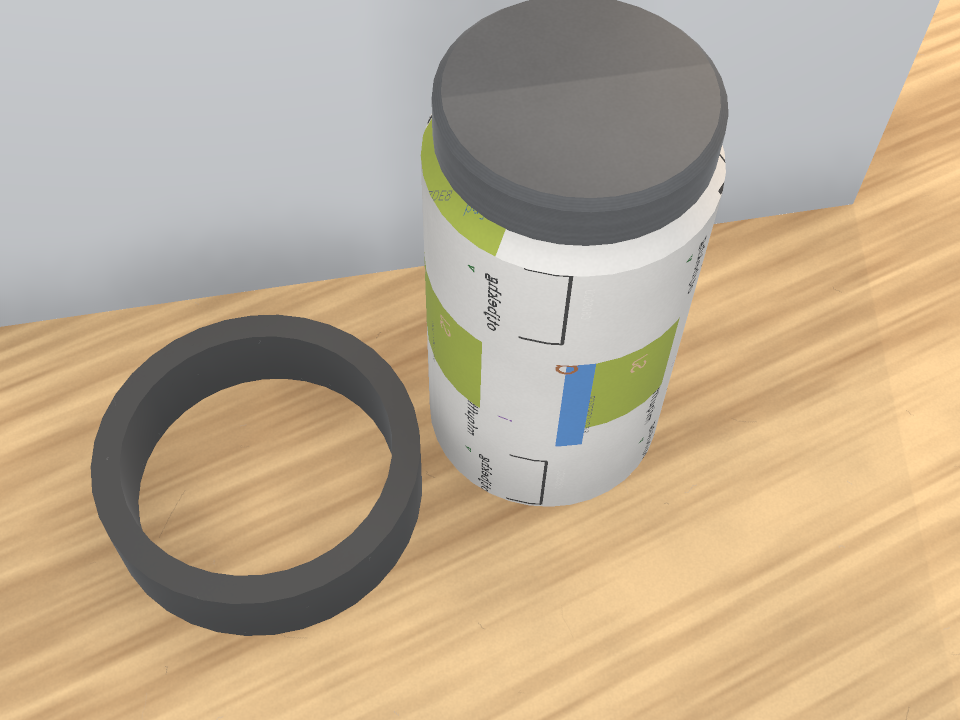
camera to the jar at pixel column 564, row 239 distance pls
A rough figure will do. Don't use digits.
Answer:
Ten inches.
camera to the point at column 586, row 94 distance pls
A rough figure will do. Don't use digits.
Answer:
Ten inches.
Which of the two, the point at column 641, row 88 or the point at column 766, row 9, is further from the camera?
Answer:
The point at column 766, row 9.
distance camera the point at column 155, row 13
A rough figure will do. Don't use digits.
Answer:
Twelve inches.
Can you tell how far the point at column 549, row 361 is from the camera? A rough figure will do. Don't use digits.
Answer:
Eleven inches.
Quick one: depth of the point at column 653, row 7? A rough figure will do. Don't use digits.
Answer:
Thirteen inches.
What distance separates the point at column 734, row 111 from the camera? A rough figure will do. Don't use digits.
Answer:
Fifteen inches.
